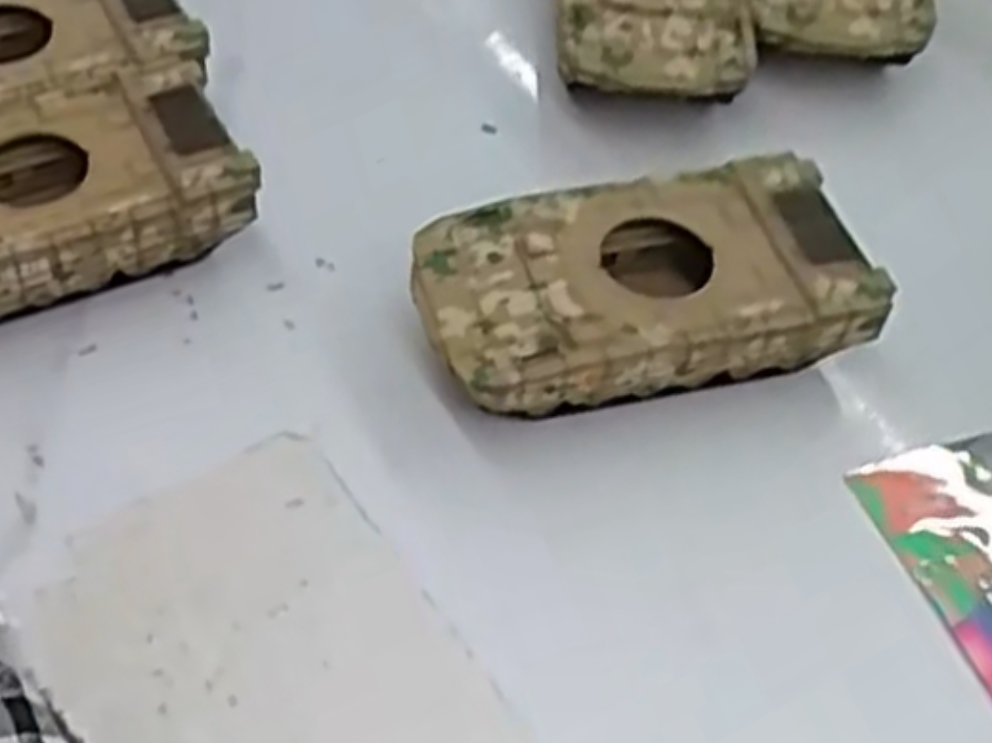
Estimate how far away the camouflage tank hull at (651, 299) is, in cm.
29.9
